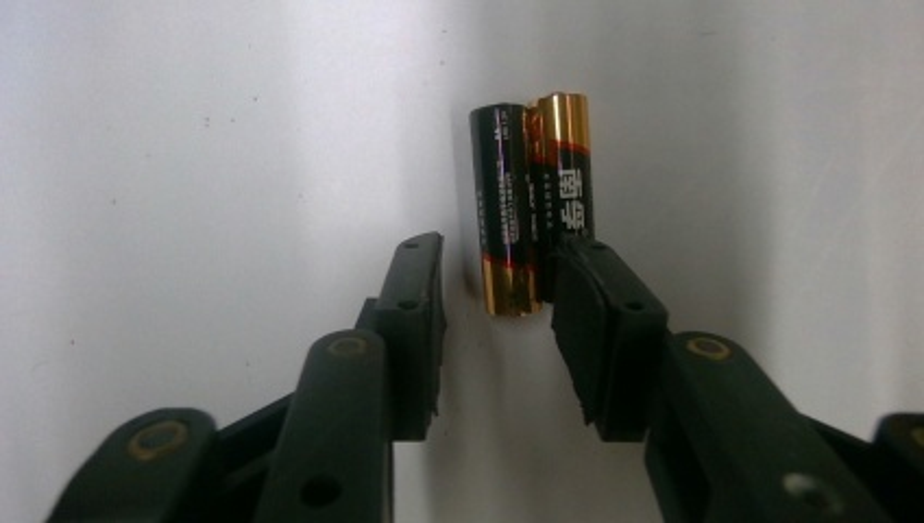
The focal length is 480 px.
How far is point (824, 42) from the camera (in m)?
0.124
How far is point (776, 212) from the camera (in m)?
0.128
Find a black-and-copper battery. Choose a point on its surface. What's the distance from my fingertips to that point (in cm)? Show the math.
Where the fingertips would meet: pixel (498, 288), depth ≈ 11.2 cm
Black-and-copper battery: pixel (495, 120), depth ≈ 10.8 cm
Forward = object depth - fingertip depth = 10.8 - 11.2 = -0.4 cm
Right of the fingertips ≈ -0.1 cm
Down from the fingertips ≈ -3.9 cm
Total distance = √(forward² + right² + down²) = √((-0.4)² + (-0.1)² + (-3.9)²) = 3.9 cm
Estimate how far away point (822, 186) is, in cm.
12.8
